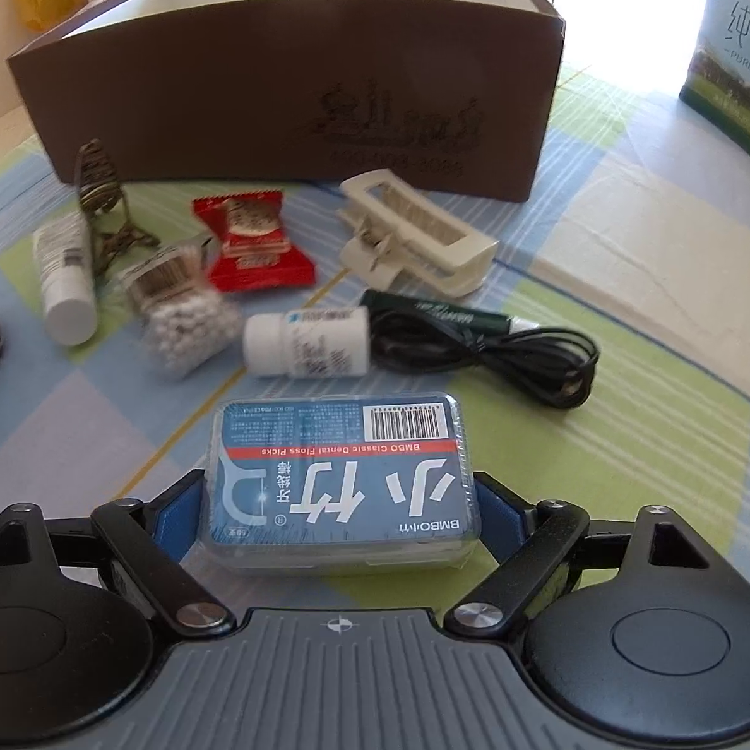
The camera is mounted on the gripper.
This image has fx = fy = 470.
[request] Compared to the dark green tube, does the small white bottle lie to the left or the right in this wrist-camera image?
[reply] Left
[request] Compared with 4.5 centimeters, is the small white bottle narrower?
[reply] Yes
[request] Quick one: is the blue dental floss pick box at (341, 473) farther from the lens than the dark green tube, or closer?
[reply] Closer
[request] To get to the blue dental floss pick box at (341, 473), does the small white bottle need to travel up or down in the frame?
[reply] Down
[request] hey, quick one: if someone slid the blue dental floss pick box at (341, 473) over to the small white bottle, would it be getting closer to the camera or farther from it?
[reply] Farther
